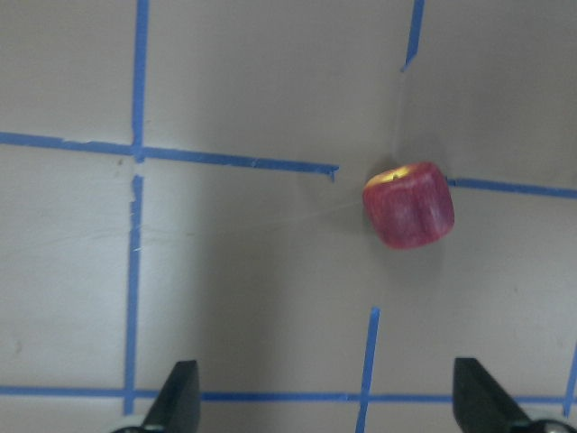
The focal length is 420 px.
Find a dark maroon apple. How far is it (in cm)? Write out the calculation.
Pixel: (407, 202)
Opposite edges: (370, 219), (449, 194)
Size in the image = √((449 - 370)² + (219 - 194)²) = 83 px
Physical size ≈ 7.0 cm
Distance from the camera = focal length · physical size / size in the image = 420 · 7.0 / 83 = 35.4 cm
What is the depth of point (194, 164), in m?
0.383
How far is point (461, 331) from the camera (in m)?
0.445
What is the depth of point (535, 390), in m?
0.469
